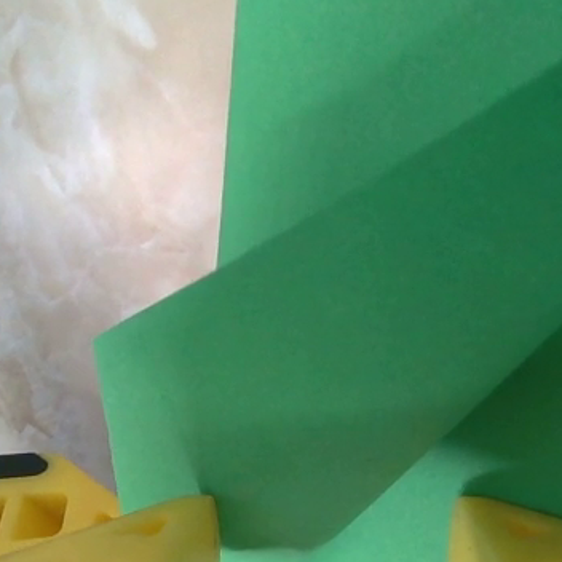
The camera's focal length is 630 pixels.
### fingertips—the green paper sheet @ [446, 176] distance?
2.1 inches

